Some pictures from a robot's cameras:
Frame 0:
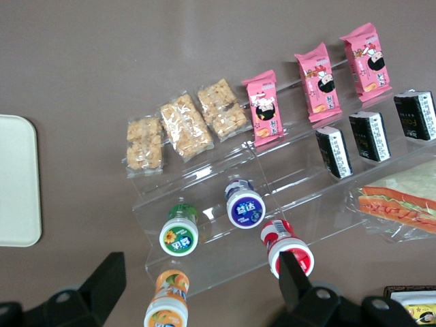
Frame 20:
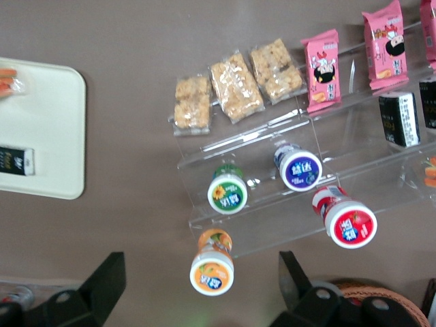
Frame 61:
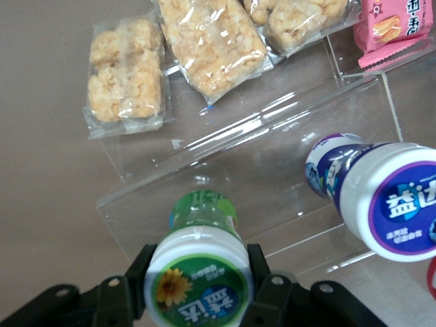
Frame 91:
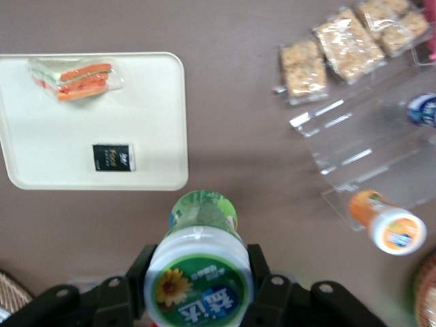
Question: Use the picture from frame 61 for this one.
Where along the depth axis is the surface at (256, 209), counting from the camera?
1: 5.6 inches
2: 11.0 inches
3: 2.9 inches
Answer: 2

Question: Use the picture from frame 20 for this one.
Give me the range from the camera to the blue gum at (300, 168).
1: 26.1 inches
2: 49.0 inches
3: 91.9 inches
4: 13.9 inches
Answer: 4

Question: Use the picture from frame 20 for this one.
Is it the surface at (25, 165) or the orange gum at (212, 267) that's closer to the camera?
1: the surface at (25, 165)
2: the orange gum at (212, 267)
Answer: 2

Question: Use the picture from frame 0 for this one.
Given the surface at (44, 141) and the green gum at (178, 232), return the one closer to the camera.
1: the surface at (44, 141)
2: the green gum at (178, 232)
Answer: 2

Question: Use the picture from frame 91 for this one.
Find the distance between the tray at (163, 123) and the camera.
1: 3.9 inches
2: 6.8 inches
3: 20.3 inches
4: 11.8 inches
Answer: 3

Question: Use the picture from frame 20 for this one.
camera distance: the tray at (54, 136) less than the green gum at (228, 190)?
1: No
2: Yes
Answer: 1

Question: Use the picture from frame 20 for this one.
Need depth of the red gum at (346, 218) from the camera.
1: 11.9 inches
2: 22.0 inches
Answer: 1

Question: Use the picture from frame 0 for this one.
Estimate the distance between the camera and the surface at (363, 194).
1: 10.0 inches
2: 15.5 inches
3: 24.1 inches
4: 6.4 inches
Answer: 2

